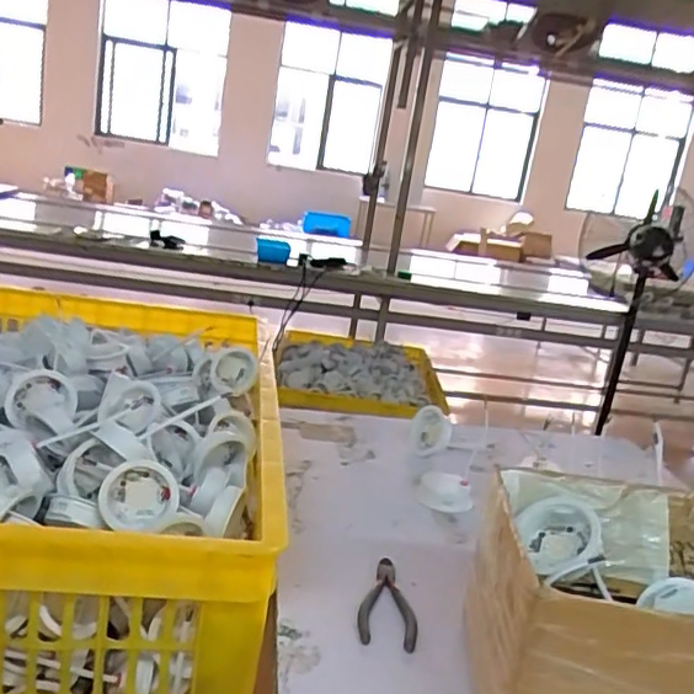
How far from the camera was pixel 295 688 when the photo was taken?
0.522 meters

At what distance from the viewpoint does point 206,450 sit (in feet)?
2.629

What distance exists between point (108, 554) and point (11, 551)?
0.075 m

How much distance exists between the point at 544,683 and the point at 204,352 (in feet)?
2.506

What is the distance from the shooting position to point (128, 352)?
101.6cm

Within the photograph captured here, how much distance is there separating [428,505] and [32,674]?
46.0 cm

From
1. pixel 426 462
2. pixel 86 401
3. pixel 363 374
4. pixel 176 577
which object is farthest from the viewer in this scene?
pixel 363 374

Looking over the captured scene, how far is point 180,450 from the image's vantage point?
808 millimetres

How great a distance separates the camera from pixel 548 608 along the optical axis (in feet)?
1.343

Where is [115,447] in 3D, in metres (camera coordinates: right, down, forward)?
(-0.231, 0.100, 0.681)

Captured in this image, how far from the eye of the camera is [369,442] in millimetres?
1027

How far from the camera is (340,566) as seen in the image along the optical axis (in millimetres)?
691

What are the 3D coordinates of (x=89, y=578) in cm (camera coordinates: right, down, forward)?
(-21.1, 18.9, 55.8)

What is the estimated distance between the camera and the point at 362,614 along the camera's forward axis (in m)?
0.609

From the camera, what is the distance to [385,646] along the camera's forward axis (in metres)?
0.581

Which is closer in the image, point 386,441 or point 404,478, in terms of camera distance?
point 404,478

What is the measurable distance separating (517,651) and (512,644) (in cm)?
1.3

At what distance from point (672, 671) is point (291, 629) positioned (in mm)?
304

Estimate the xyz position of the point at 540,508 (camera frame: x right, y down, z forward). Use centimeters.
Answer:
(16.1, 13.4, 56.8)

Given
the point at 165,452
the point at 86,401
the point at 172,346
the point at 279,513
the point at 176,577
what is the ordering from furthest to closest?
the point at 172,346
the point at 86,401
the point at 165,452
the point at 279,513
the point at 176,577

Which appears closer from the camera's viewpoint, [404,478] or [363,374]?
[404,478]

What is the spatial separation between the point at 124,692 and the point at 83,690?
4.0 cm

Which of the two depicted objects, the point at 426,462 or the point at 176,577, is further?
the point at 426,462
